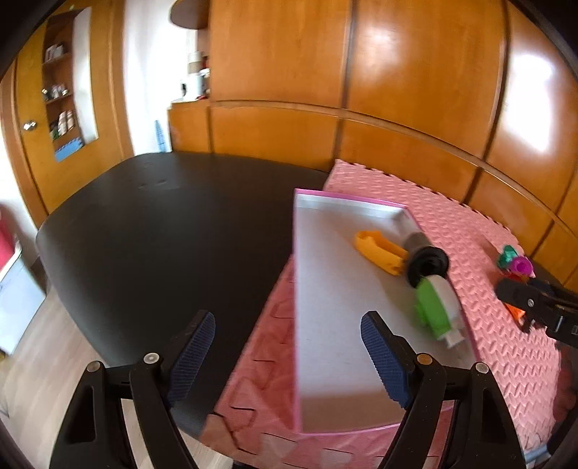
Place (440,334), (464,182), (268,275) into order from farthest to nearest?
(464,182) > (268,275) > (440,334)

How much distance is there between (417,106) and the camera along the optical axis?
1.160 ft

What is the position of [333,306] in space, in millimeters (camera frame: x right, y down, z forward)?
(46, 55, 212)

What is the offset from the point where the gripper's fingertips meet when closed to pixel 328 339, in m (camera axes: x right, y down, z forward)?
(0.037, 0.045, 0.056)

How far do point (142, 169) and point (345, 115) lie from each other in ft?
1.924

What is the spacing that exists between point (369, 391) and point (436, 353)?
0.296 feet

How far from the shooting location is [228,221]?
13.51 inches

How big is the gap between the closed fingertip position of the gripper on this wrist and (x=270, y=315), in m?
0.081

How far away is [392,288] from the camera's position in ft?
0.765

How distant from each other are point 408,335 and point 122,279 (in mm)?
363

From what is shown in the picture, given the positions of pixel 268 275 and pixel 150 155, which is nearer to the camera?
pixel 268 275

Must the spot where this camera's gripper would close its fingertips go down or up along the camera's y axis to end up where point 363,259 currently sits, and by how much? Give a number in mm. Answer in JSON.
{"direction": "up", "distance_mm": 25}

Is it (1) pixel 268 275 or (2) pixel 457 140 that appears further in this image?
(2) pixel 457 140

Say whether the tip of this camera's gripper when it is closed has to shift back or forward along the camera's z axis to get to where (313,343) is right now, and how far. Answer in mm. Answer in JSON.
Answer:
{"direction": "forward", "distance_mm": 52}

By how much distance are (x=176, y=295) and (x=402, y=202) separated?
0.419 metres

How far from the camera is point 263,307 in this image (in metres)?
0.224

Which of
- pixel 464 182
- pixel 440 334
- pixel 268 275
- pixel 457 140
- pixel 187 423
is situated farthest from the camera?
pixel 464 182

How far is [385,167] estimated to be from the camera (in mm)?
486

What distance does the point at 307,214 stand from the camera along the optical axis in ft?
1.045

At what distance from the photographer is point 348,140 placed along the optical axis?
47.7 centimetres

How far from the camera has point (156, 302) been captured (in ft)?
0.741

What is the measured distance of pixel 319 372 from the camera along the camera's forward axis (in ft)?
0.538

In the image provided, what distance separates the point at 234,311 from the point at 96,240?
0.329 meters

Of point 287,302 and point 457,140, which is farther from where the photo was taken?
point 457,140

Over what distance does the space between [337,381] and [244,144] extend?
61.5cm

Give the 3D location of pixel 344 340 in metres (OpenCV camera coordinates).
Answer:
(0.052, 0.081, 0.186)

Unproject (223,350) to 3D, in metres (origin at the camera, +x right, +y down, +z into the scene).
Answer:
(-0.059, 0.092, 0.186)
